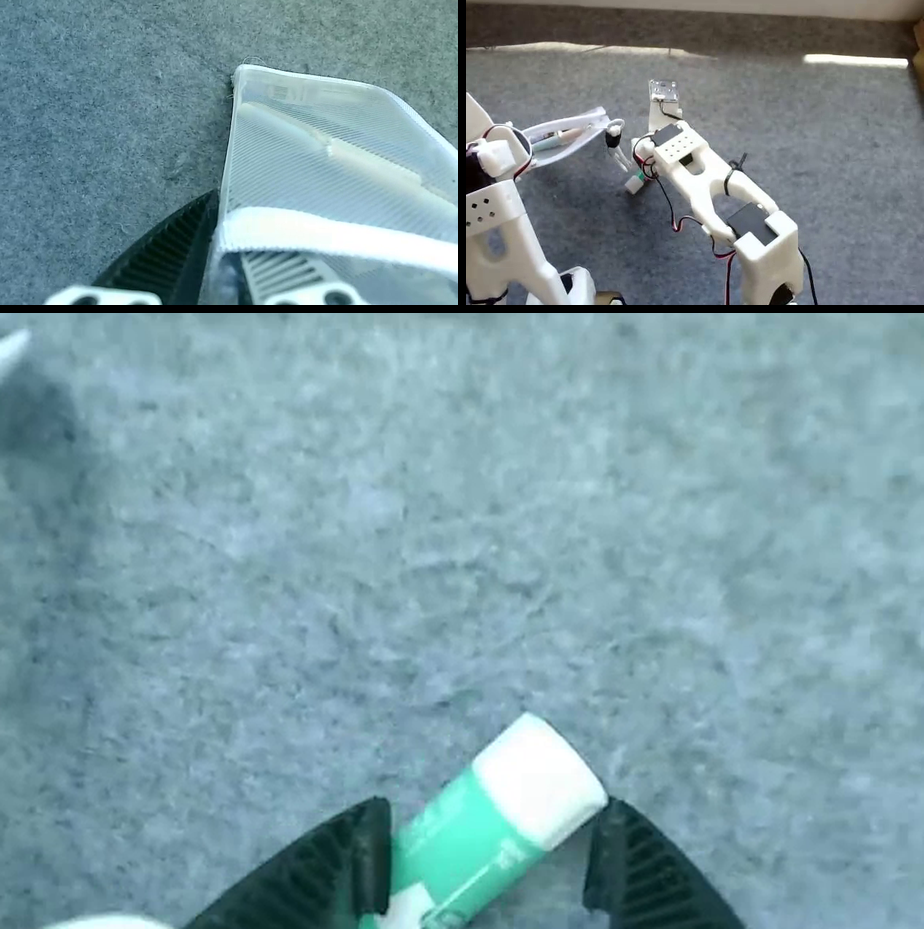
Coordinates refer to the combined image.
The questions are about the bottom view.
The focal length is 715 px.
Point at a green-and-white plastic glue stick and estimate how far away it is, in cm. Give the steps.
Location: (467, 867)
Endpoints: (401, 827), (476, 913)
Size in the image = sqrt((476 - 401)**2 + (913 - 827)**2) = 114 px
Physical size ~ 2.0 cm
Distance from the camera = focal length * physical size / size in the image = 715 * 2.0 / 114 = 12.5 cm
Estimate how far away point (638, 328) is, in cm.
11.6
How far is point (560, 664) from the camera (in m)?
0.12
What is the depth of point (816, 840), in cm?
12.0
